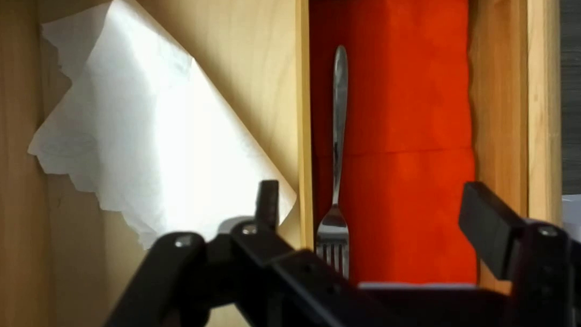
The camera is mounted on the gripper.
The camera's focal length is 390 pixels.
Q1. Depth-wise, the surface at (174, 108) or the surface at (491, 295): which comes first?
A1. the surface at (491, 295)

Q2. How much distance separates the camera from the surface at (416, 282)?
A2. 32.1 cm

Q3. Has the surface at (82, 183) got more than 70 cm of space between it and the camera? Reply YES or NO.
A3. NO

